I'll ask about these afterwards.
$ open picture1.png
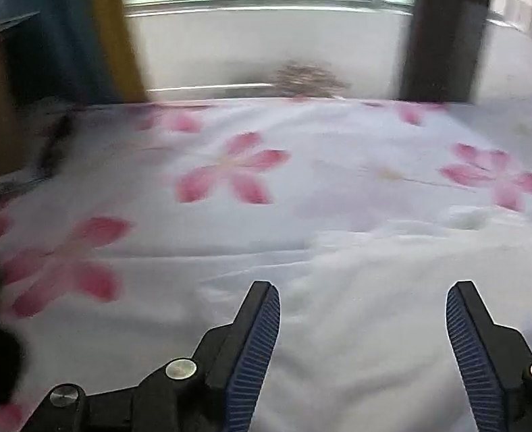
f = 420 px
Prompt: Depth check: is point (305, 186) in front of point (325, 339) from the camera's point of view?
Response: no

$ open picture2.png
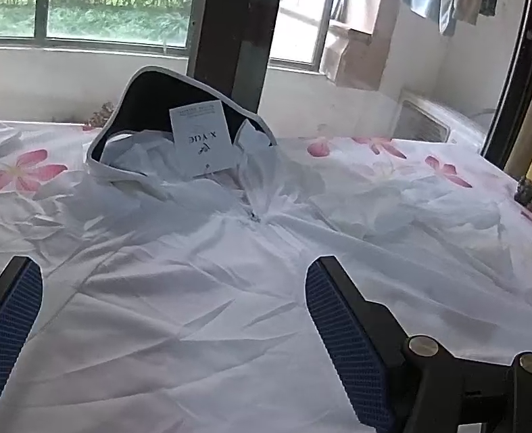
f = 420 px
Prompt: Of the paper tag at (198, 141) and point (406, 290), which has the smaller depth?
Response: point (406, 290)

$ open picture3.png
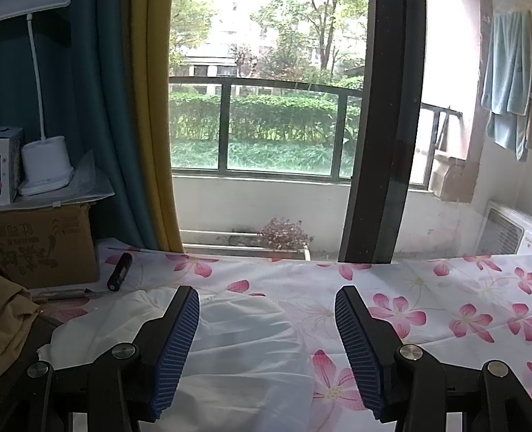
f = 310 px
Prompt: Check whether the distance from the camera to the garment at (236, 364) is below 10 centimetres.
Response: no

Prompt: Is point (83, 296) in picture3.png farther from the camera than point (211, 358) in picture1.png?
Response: yes

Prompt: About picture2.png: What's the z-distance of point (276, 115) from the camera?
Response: 216.7 centimetres

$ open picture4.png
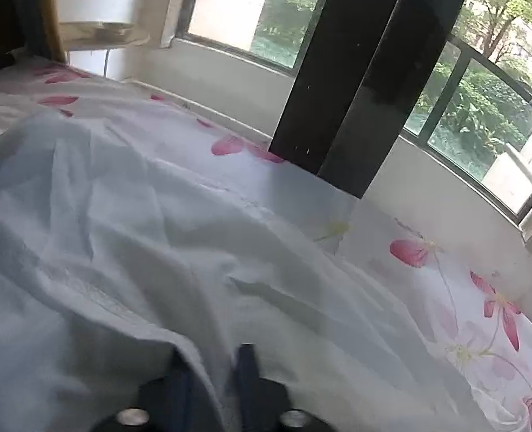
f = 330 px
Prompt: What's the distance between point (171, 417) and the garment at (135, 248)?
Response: 8.3 centimetres

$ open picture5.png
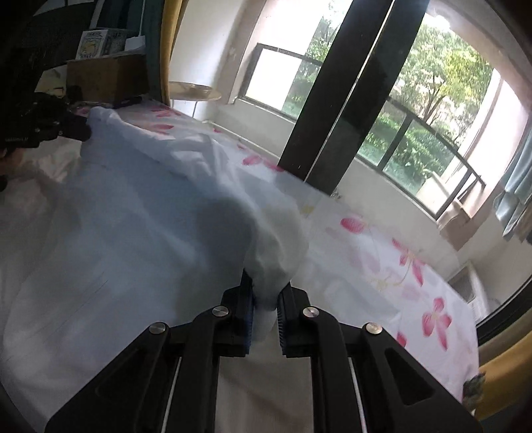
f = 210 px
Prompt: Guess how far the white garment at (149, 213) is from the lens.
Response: 16.8 centimetres

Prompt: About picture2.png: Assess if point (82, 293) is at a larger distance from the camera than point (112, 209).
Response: no

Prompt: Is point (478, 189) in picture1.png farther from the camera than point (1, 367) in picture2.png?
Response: yes

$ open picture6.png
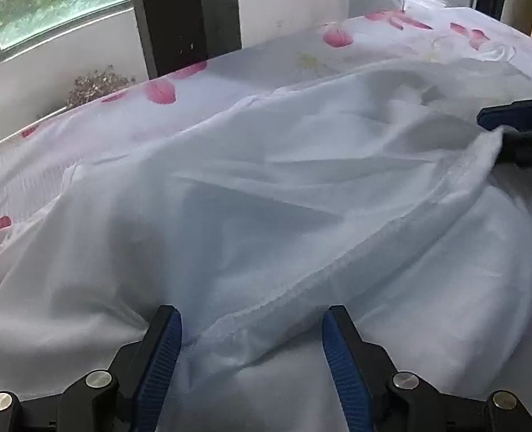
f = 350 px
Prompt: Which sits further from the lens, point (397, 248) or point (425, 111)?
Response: point (425, 111)

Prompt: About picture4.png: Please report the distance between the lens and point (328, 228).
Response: 27.6 centimetres

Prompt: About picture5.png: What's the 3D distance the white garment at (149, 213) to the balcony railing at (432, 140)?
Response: 188.4 centimetres

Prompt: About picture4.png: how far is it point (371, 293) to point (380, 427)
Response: 7.9 centimetres

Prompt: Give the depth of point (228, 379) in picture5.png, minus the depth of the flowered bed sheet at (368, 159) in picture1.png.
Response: -26.5 centimetres

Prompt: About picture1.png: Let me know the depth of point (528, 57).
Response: 172.2 centimetres

